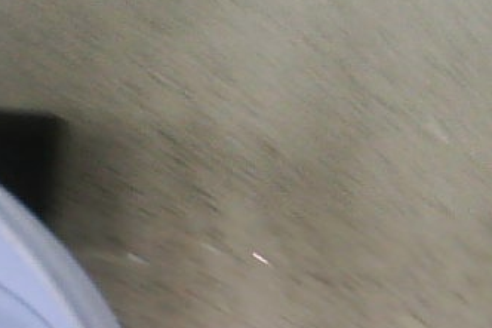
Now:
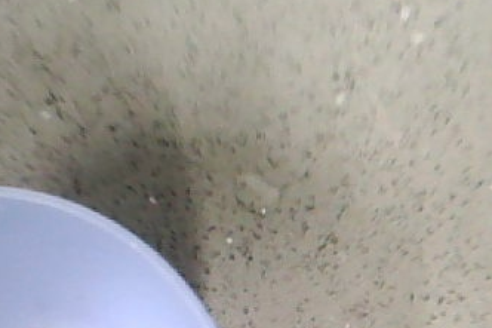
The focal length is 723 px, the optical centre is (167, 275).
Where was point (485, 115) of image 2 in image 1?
out of view
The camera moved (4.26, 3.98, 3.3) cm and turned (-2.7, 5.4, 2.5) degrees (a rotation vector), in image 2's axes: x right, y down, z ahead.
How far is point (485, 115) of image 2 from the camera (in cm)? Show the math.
Same point in image 1: out of view, so can't triangulate
Depth ≈ 26.4 cm
